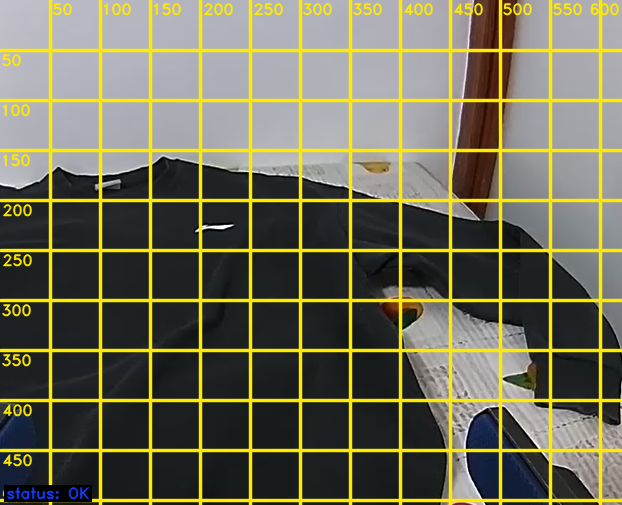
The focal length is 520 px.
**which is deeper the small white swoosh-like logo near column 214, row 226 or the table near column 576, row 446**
the small white swoosh-like logo

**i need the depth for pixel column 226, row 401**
37.8 centimeters

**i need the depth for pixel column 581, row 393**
42.0 centimeters

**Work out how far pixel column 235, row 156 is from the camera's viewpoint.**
78.5 centimeters

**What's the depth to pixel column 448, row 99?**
83.1 centimeters

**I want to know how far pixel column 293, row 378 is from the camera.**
40.2 centimeters

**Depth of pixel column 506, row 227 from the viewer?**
60.0 centimeters

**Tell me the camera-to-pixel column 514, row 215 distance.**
80.7 centimeters

